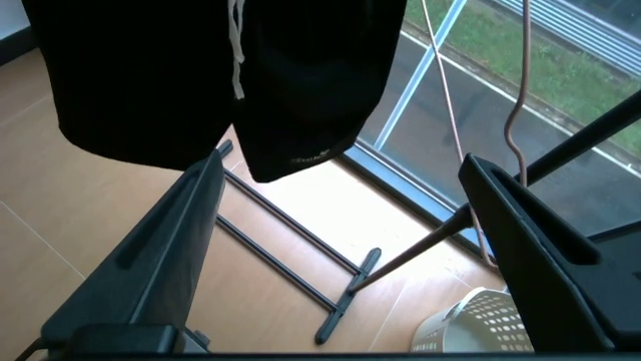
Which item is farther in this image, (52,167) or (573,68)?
(52,167)

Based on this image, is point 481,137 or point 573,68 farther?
point 481,137

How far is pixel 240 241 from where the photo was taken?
48.04 inches

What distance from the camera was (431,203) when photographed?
1.409m

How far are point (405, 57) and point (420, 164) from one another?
518 mm

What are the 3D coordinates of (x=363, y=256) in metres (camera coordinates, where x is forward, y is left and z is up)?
(1.268, -0.176, -0.301)

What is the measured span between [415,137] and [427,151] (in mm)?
84

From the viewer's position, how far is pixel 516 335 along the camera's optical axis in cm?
105.3

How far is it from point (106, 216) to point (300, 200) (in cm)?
72.6

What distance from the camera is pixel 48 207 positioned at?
1.155 meters

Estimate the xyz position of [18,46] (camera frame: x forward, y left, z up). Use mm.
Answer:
(1546, 1454, 643)

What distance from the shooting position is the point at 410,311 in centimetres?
120.5

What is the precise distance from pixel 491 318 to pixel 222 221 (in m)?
1.007

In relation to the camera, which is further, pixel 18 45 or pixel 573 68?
pixel 18 45

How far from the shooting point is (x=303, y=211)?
1.311m

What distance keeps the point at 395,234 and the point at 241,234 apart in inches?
24.18

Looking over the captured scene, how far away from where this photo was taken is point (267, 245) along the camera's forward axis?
4.029ft

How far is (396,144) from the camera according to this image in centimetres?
144.7

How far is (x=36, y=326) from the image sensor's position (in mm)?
986

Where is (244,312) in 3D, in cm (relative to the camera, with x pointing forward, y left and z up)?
(111.8, 25.5, -46.1)

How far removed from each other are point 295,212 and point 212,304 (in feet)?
1.478
